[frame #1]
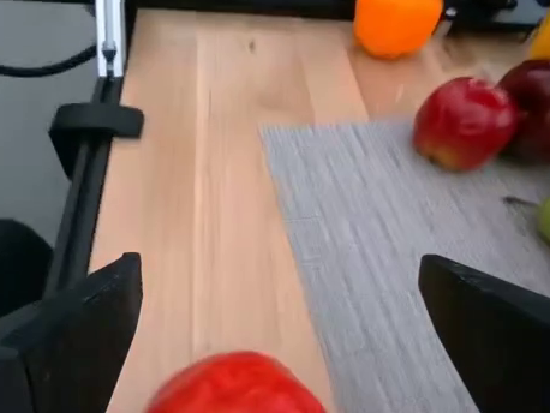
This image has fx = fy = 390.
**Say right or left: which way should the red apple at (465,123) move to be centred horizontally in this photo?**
left

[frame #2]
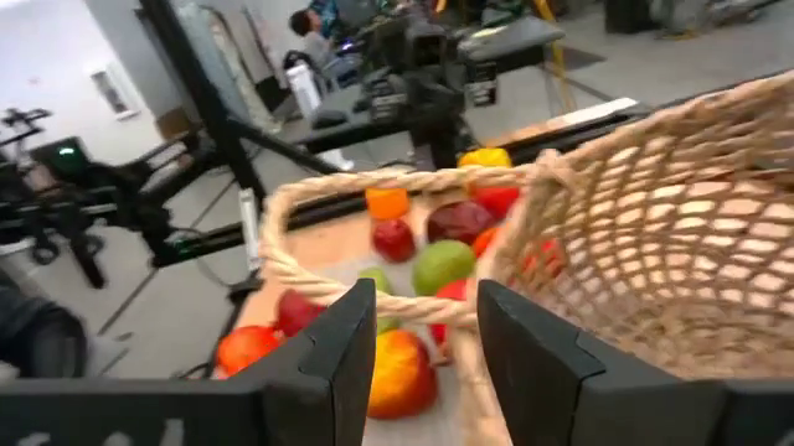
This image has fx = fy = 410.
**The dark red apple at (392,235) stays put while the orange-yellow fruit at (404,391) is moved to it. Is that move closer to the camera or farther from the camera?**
farther

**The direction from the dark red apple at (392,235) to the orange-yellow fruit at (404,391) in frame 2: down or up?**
down

